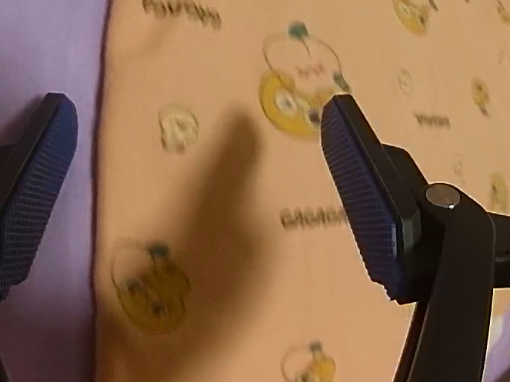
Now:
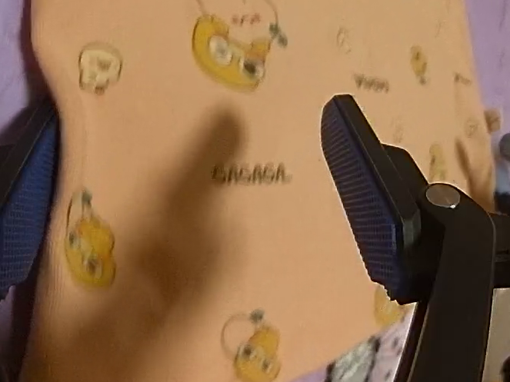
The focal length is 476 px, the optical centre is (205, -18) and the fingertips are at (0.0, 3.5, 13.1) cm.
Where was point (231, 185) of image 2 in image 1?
[298, 227]
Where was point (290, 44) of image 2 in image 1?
[352, 90]
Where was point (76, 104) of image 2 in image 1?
[156, 162]
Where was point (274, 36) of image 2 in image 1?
[337, 84]
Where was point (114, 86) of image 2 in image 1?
[192, 145]
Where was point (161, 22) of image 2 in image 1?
[231, 81]
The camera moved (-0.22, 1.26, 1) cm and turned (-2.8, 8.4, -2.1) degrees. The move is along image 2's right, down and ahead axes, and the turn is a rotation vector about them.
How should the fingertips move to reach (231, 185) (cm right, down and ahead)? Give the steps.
Match in image 1: (298, 227)
Lens distortion: too large to triangulate
Depth by eye ≈ 13.5 cm
Right of the camera ≈ 0.8 cm
Down from the camera ≈ 6.2 cm
Offset = (right, down, depth) - fingertips = (0.8, 6.2, 13.5) - (0.0, 3.5, 13.1) = (0.8, 2.7, 0.4) cm
Between the fingers? no
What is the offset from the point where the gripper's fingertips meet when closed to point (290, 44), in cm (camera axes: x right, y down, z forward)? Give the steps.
Match in image 1: (352, 90)
Lens distortion: too large to triangulate
Depth by eye ≈ 18.3 cm
Right of the camera = (x - centre x) × depth / focal length = (290 - 205) × 18.3 / 476 = 3.3 cm
Down from the camera = (y - centre y) × depth / focal length = (44 - (-18)) × 18.3 / 476 = 2.4 cm
Offset = (right, down, depth) - fingertips = (3.3, 2.4, 18.3) - (0.0, 3.5, 13.1) = (3.3, -1.1, 5.2) cm
Between the fingers? no
